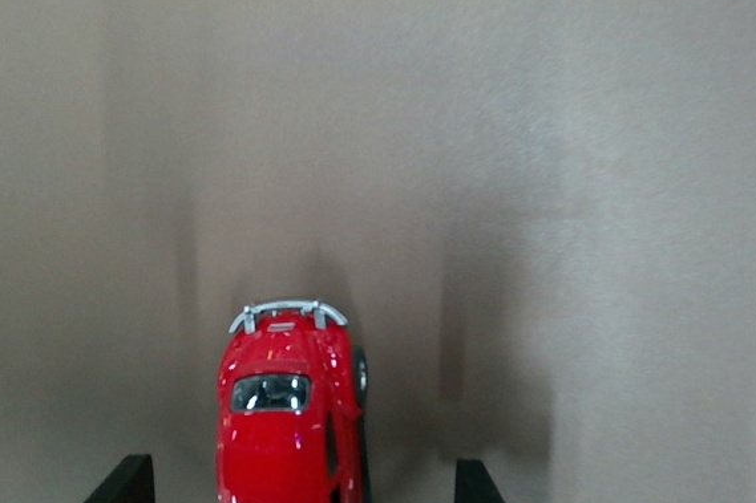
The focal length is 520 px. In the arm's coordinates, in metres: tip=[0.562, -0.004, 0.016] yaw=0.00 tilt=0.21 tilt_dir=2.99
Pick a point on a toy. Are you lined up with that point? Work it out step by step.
Toy: pixel (291, 449)
Going straight down, the gripper lands at: (309, 471)
Error right in the image ≈ 0.003 m
Error up in the image ≈ 0.020 m
Image right, in the arm's axes = (cos(yaw), sin(yaw)) = (cos(0.00), sin(0.00)) = (1.000, 0.000)
Image up, in the arm's axes = (-sin(yaw), cos(yaw)) = (0.000, 1.000)
Move = error right · image right + error up · image up = 0.003 · (1.000, 0.000) + 0.020 · (0.000, 1.000) = (0.003, 0.020) m
Goal = tip + move = (0.562, -0.004) + (0.003, 0.020) = (0.565, 0.016) m
Length of the move = √(0.003² + 0.020²) = 0.02022 m
Lined up (within 0.02 m)? 0.02022 ≥ 0.02, so no
